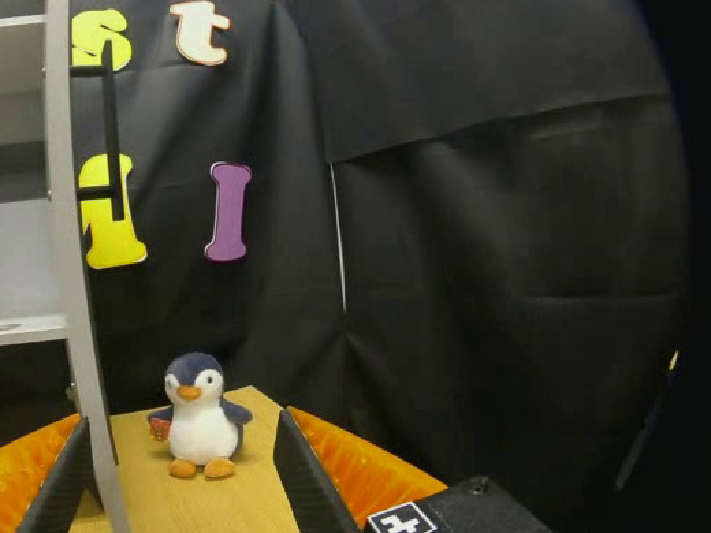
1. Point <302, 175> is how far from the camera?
122.0 centimetres
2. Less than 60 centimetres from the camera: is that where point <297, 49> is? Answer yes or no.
No
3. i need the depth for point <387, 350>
120.8 centimetres
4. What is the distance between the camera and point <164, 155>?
94.6 centimetres
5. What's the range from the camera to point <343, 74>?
112.0 centimetres
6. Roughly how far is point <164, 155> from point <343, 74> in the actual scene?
60.7 centimetres
